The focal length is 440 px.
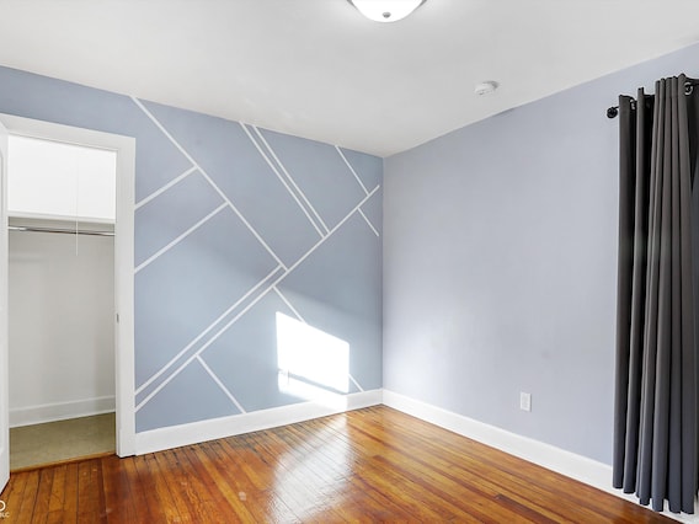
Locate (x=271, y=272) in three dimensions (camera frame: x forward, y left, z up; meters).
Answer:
(3.77, 0.66, -0.09)

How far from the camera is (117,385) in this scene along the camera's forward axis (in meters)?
3.12

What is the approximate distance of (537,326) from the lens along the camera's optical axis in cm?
301

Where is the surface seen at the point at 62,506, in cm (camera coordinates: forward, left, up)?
(244, 156, -133)

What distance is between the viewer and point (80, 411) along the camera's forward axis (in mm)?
3973

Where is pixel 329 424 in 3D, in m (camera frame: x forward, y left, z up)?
(3.79, 0.17, -1.40)

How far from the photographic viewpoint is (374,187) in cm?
448

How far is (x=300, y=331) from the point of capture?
12.9 ft

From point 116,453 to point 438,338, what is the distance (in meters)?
2.59

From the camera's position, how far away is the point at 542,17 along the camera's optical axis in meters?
2.08

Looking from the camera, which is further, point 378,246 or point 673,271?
point 378,246

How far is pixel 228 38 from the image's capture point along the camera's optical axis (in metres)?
2.36

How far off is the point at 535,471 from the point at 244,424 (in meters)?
2.20

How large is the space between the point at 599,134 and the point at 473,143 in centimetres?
104

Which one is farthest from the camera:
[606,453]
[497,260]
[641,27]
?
[497,260]

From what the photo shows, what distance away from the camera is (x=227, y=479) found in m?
2.78

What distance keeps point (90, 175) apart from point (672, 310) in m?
4.43

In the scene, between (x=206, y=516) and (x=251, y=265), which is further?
(x=251, y=265)

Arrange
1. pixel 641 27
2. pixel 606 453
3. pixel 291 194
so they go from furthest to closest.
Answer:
pixel 291 194 → pixel 606 453 → pixel 641 27

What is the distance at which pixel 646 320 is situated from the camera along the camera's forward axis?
7.43 feet

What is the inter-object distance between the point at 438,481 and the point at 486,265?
5.22 ft

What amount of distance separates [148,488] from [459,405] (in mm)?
2310
